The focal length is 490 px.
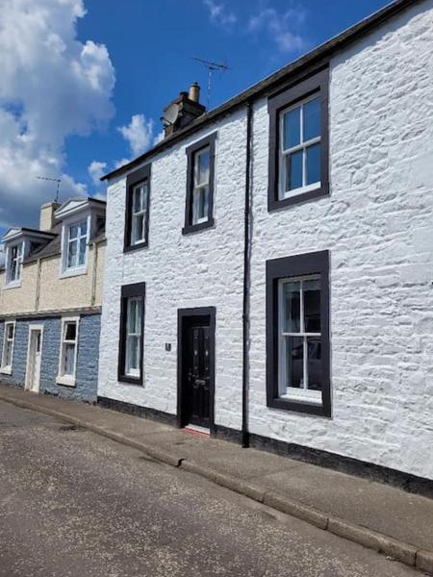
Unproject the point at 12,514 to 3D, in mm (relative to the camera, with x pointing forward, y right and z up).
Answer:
(5500, -2269, -2513)

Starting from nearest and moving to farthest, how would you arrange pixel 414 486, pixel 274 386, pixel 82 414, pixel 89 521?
pixel 89 521, pixel 414 486, pixel 274 386, pixel 82 414

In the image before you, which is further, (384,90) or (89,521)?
(384,90)

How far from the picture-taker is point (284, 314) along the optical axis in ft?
28.5

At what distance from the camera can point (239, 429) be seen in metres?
9.03

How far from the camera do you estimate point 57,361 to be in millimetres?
16342

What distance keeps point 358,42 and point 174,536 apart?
24.6ft

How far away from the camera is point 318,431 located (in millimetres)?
7676

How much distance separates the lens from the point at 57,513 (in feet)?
18.4

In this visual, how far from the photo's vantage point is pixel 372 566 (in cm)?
458

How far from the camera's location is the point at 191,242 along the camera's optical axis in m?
10.7

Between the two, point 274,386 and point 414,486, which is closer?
point 414,486

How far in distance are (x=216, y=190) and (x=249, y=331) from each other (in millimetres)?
3113

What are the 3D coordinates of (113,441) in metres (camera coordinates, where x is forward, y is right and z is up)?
(9.70, -2.03, -3.01)

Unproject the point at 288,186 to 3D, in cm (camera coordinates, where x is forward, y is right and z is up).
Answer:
(897, 131, 187)

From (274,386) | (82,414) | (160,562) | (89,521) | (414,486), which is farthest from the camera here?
(82,414)

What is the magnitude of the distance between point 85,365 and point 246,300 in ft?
24.0

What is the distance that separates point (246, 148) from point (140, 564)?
7494 millimetres

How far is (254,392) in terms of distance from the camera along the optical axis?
8.85 m

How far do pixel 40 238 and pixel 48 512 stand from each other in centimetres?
1628

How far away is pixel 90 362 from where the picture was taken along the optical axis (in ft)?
47.1

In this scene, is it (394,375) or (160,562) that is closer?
(160,562)

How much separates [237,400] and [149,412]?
3.20 metres
